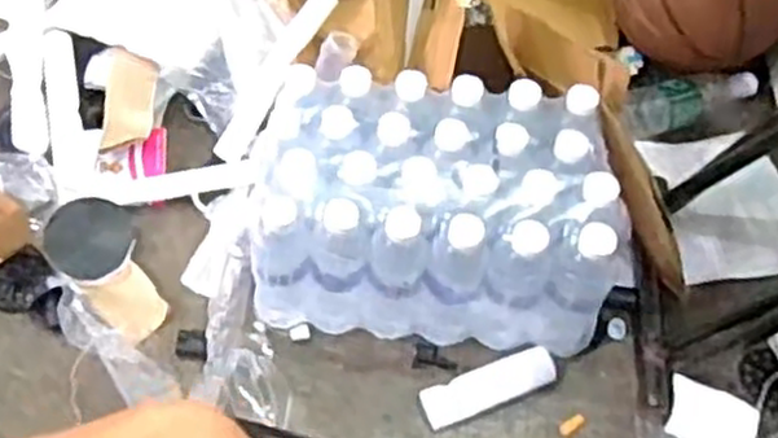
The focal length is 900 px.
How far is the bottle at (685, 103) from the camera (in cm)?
123.1
